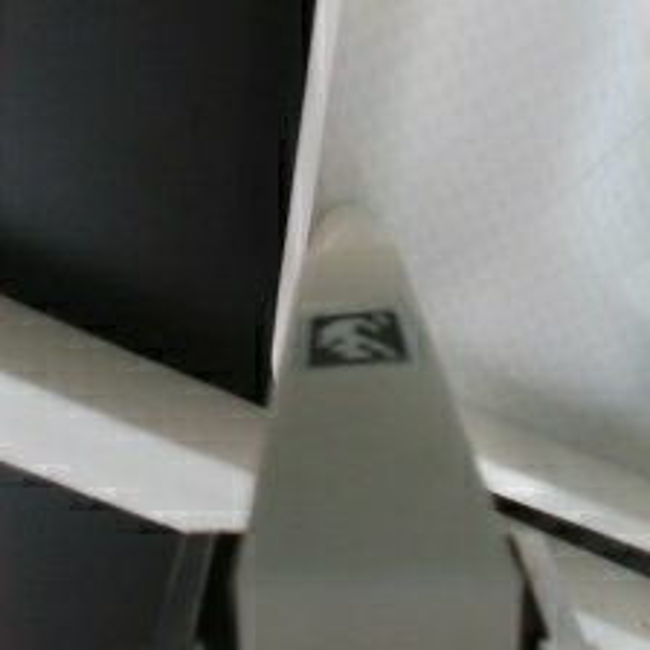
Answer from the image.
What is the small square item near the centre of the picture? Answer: It is a black-and-white patterned marker, resembling a printed tag.
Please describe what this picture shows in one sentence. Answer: The picture shows a close view of a pale, tapering part bearing a black-and-white square marker, with light-coloured bars, a whitish surface and dark areas around it.
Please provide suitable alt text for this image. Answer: Close-up of a pale tapered part with a black-and-white square marker, set against light and dark surfaces.
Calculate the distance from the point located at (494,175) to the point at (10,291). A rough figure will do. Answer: 19 cm
